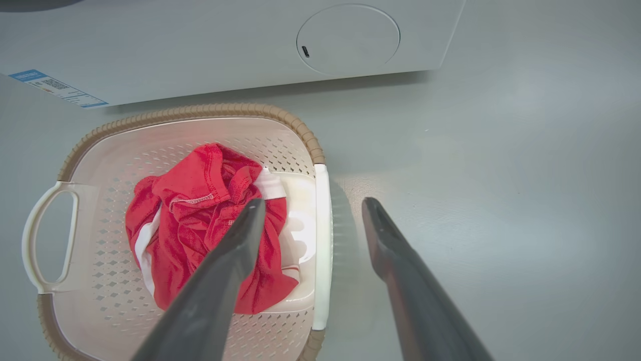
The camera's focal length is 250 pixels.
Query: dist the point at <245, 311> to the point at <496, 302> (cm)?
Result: Around 28.6 centimetres.
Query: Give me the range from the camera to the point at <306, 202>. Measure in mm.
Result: About 306 millimetres from the camera.
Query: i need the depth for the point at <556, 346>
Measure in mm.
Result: I'd say 247 millimetres.
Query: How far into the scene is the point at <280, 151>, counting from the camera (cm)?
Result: Its depth is about 27.7 centimetres.
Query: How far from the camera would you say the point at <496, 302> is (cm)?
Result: Close to 27.0 centimetres.
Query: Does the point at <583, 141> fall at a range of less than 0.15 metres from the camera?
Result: No.
